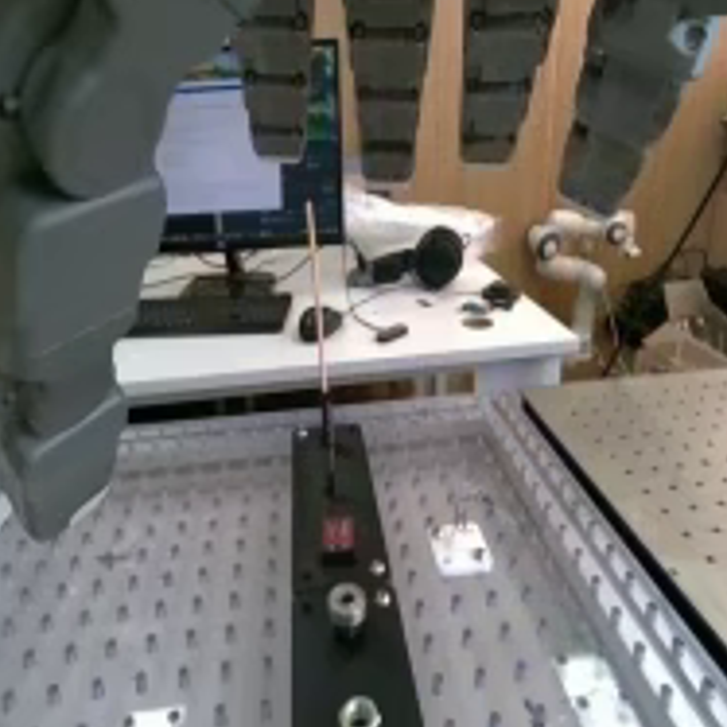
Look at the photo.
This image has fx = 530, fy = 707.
I need to know which of pixel 371,484 and pixel 682,277 is farther from the camera. Answer: pixel 682,277
Pixel 651,464 vs pixel 25,635: is the first one farther from the camera? True or false? Answer: true
Of pixel 441,277 and pixel 534,192, which has the smaller depth? Answer: pixel 441,277
Give the depth of pixel 211,130 relative to the camera. Answer: approx. 1141 mm
